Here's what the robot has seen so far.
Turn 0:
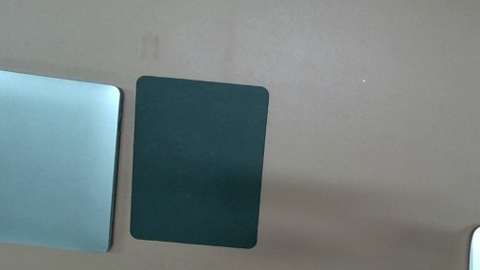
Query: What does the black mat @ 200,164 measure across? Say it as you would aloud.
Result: Sixteen centimetres
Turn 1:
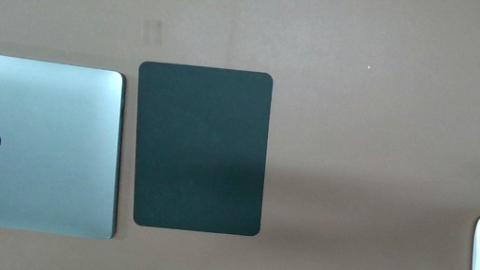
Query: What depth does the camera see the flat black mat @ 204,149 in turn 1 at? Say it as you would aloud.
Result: Forty-six centimetres
